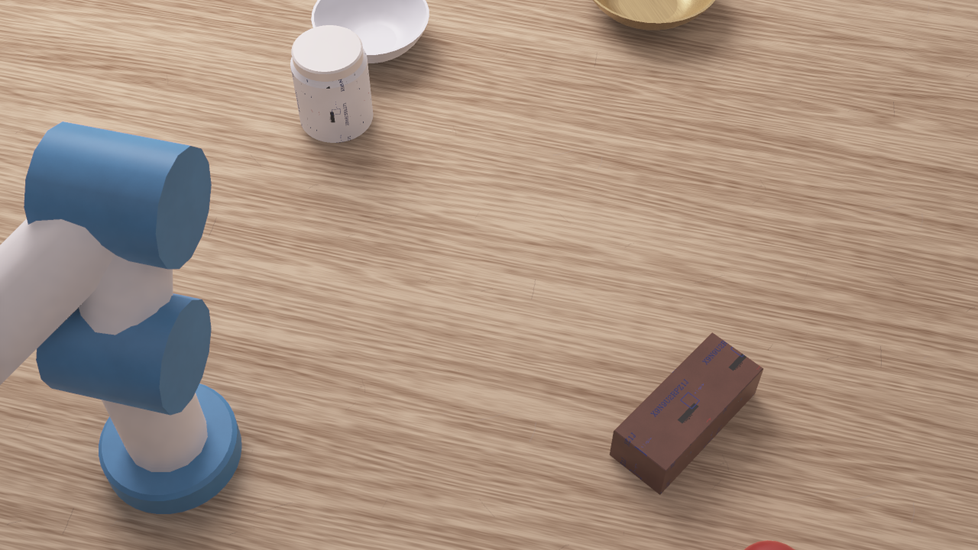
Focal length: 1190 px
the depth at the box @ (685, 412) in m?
about 1.11 meters
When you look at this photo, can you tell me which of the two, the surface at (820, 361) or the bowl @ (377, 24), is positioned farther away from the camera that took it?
the bowl @ (377, 24)
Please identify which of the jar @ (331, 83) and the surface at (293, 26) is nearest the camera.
the jar @ (331, 83)
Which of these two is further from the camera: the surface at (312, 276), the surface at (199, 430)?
the surface at (312, 276)
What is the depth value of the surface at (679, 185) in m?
about 1.35 meters
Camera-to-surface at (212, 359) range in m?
about 1.21 meters
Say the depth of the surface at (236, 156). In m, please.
about 1.37 meters
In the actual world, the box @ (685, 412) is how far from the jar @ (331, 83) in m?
about 0.53 meters
